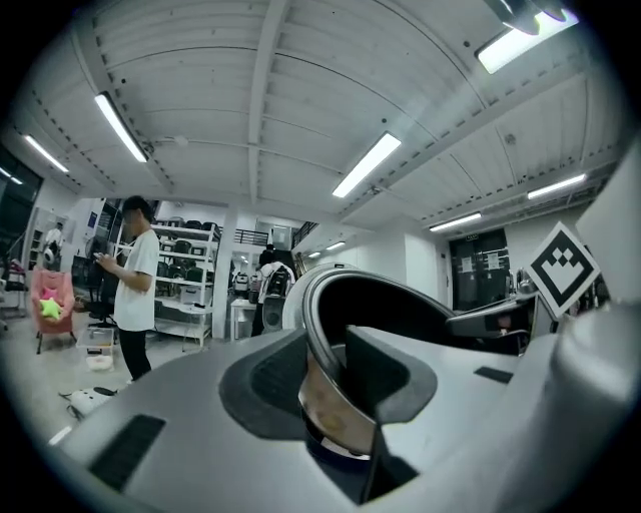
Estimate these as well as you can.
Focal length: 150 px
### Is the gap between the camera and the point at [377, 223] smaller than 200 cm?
no

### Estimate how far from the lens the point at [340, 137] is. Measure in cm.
156.3 cm

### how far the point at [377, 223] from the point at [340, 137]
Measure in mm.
2706 mm

